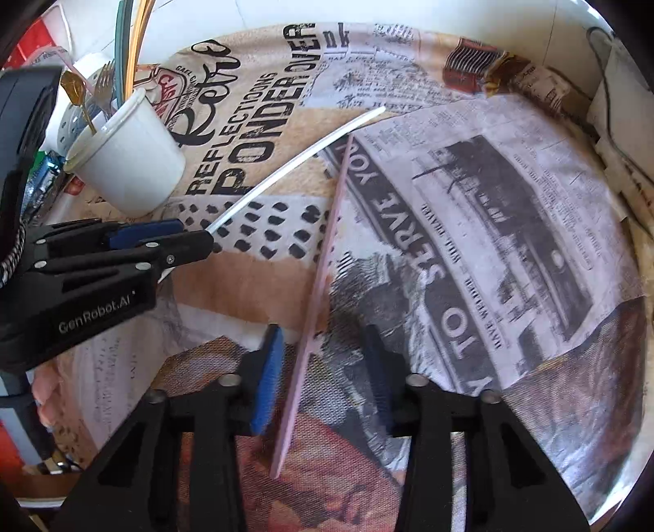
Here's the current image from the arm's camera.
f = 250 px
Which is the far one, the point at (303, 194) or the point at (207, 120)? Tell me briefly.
The point at (207, 120) sits farther back.
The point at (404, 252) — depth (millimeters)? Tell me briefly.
It's roughly 137 mm from the lens.
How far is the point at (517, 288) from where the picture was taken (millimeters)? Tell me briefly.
That's 118 mm.
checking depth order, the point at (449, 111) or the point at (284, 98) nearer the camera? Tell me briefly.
The closer one is the point at (449, 111).
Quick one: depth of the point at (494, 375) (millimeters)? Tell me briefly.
That's 104 mm.
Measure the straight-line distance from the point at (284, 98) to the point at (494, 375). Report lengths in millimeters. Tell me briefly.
approx 291 mm
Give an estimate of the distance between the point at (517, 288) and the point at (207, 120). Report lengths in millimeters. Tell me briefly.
About 320 mm apart.
